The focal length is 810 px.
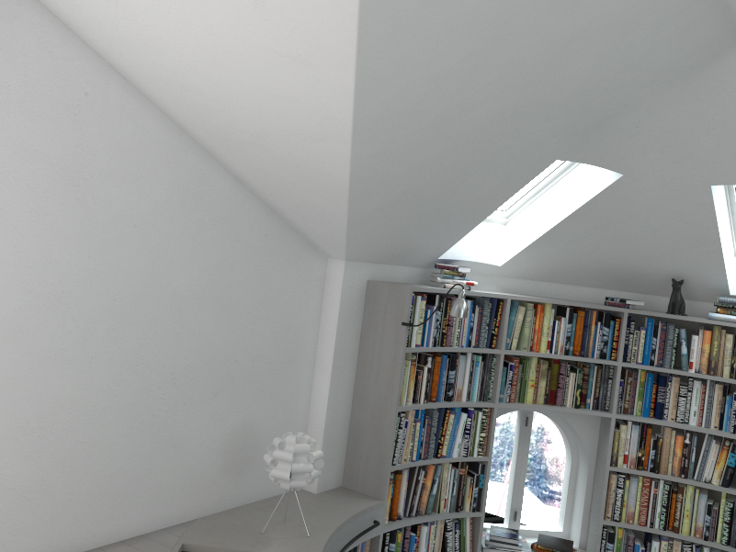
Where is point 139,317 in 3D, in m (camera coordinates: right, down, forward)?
(-1.12, 0.20, 4.01)

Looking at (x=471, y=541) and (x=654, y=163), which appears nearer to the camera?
(x=654, y=163)

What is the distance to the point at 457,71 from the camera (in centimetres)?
328

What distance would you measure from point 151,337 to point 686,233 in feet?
11.8

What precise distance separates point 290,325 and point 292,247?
479mm

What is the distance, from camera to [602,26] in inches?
132

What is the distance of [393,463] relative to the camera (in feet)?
17.4

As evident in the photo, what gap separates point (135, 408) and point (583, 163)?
2.90 meters

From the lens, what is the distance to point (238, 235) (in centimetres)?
450

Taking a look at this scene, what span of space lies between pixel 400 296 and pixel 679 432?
2.49 m

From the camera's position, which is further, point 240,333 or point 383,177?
point 240,333

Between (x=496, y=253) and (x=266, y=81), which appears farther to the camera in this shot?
(x=496, y=253)

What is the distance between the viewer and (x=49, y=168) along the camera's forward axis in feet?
11.4

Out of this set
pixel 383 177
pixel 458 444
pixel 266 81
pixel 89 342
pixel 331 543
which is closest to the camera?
pixel 266 81

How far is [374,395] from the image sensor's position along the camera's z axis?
5304 mm

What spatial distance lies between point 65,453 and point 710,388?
4.35 m

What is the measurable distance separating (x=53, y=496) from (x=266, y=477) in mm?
1492

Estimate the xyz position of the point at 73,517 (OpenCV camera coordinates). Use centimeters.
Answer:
(-136, 111, 385)

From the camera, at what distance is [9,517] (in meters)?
3.57

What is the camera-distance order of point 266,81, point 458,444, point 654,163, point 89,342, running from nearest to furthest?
point 266,81
point 89,342
point 654,163
point 458,444

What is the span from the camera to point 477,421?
576 centimetres

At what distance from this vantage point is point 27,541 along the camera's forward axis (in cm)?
366

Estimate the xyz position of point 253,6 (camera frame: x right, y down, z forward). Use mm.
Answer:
(-406, -952, 2838)
